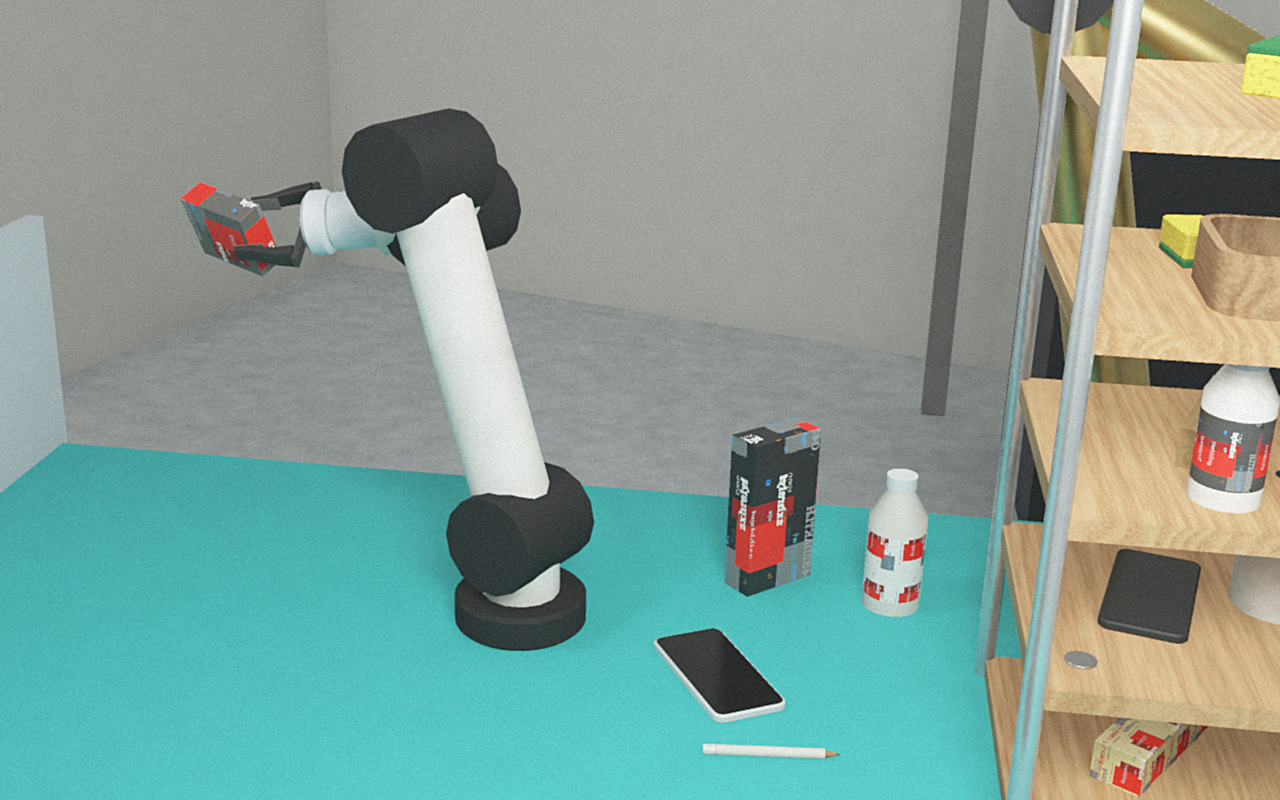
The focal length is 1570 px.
Tell me how far into the scene the box at column 227, row 225 sits, measured from the camera. A rough figure will do.
Roughly 157 cm.

Please tell me the depth of the pen at column 767, row 751 as seen from the camera. A rough figure will do.
Roughly 133 cm.

Who is nearer to the camera, the spot at column 331, row 242 or the spot at column 6, row 206?
The spot at column 331, row 242.

Is the bottle at column 895, row 548 less than 87 cm out from the lens?
No.

Of the spot at column 1182, row 777 and the spot at column 911, row 556, which is a longer way from the camera?
The spot at column 911, row 556.

Are the camera and the spot at column 1020, row 185 separated by more than 990 cm?
No.

Report the depth value at the phone at column 719, row 675. A rough figure will do.
Roughly 144 cm.

What's the distance from my viewpoint to the spot at column 715, row 114? A rough figure will do.
Roughly 429 cm.

